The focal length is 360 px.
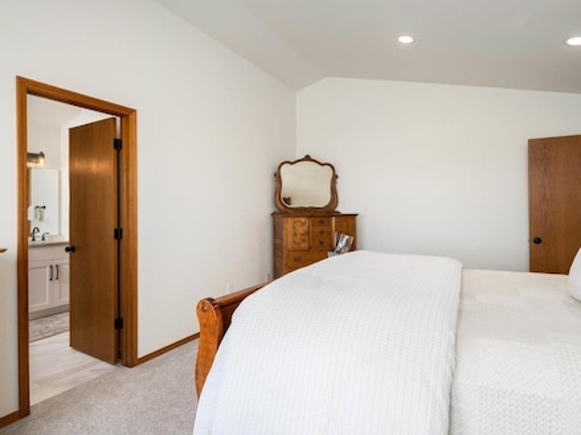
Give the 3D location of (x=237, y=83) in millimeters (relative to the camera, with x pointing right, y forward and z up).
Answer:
(-563, 3778, 1423)

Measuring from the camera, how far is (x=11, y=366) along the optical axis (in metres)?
2.02

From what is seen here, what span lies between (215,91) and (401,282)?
268cm

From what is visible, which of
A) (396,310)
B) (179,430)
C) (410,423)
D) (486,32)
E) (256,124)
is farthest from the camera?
(256,124)

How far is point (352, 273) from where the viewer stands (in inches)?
72.5

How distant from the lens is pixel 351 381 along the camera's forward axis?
112cm

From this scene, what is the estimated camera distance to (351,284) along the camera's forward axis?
1.56 metres

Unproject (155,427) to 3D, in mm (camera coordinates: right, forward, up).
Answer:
(-725, 1959, -1123)

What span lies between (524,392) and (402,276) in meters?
0.75

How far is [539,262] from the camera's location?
152 inches

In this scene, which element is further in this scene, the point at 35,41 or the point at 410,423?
the point at 35,41

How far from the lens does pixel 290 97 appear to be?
4.80 meters

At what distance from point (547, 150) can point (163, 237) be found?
12.8ft

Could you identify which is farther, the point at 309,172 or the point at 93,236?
the point at 309,172

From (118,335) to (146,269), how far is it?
540 millimetres

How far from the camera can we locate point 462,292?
6.04 ft

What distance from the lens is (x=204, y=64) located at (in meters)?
3.31

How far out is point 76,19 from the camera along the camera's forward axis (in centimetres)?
229

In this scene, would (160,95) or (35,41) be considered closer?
(35,41)

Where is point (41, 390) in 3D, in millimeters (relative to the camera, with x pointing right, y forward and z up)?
(-1641, 2390, -1138)

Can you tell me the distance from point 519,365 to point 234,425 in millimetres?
916

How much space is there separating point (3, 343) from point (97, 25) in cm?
207

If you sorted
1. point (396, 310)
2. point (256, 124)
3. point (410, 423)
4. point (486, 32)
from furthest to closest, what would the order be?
1. point (256, 124)
2. point (486, 32)
3. point (396, 310)
4. point (410, 423)
